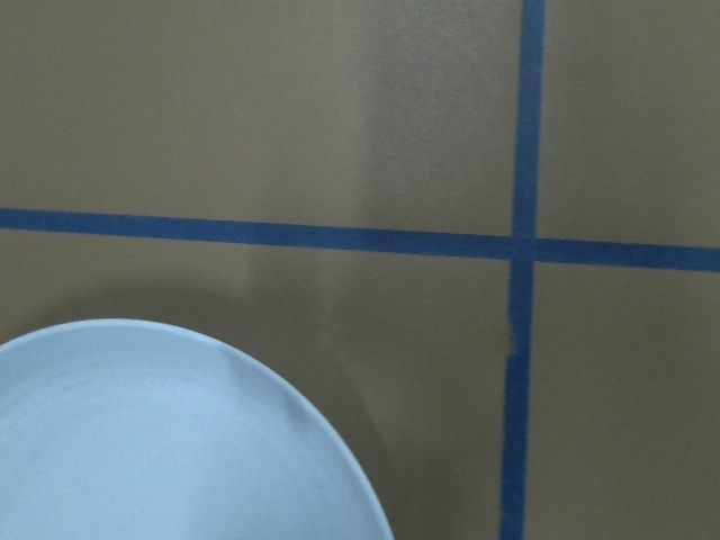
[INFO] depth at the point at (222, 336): 22 centimeters
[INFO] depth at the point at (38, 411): 21 centimeters
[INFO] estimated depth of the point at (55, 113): 23 centimeters
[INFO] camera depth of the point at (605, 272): 21 centimeters
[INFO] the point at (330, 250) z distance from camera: 22 centimeters
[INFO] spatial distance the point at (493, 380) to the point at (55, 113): 22 centimeters
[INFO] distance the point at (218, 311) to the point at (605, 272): 16 centimeters
